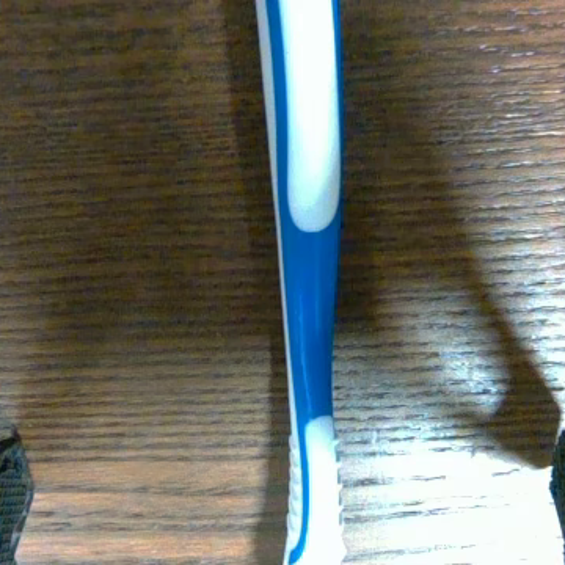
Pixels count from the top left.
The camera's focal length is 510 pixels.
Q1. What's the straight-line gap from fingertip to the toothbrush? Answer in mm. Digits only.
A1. 74

